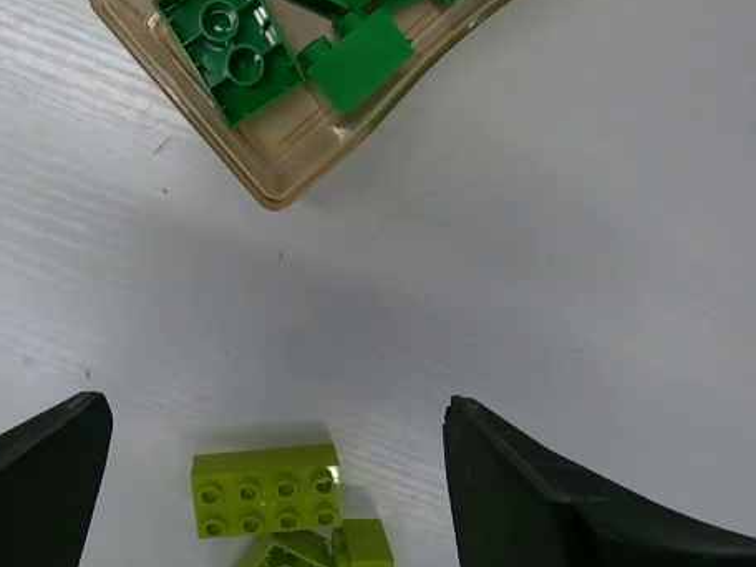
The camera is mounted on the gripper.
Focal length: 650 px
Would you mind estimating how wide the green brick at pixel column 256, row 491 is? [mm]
approximately 34 mm
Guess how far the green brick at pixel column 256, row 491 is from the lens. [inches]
approximately 10.8 in
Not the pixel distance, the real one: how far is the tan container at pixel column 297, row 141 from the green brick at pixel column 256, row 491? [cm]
approximately 14.3 cm
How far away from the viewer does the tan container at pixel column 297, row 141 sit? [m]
approximately 0.250 m
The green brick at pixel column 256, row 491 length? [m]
approximately 0.061 m
